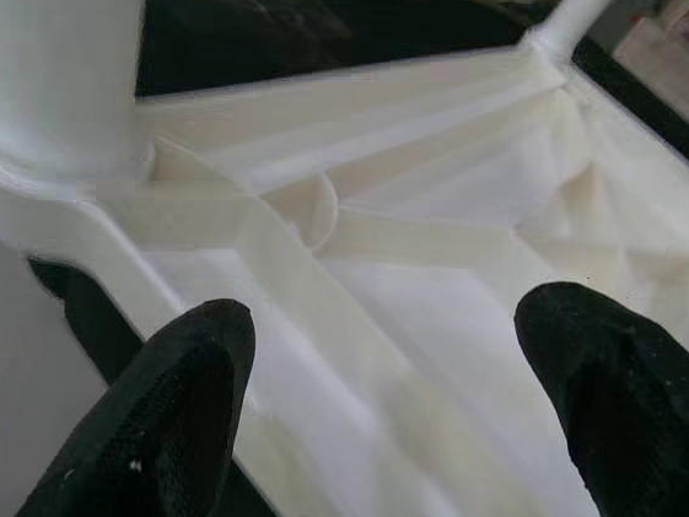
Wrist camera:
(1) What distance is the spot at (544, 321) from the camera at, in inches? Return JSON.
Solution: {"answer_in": 3.5}
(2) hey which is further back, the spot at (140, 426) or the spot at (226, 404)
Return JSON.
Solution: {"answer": "spot at (226, 404)"}
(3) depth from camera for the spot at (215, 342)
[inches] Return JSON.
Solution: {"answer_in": 3.1}
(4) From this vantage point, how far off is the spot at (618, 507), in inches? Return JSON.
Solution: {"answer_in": 2.7}
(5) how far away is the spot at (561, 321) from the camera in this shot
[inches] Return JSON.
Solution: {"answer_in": 3.3}
